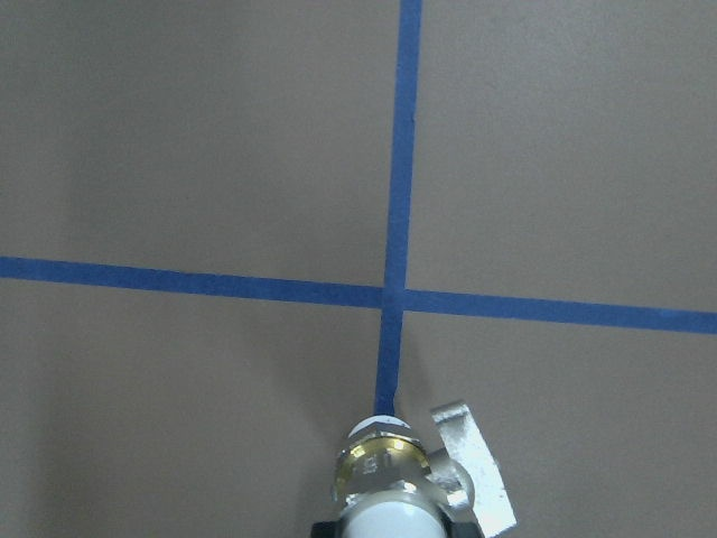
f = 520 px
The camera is 242 mm above the table.
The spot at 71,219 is 0 mm above the table.
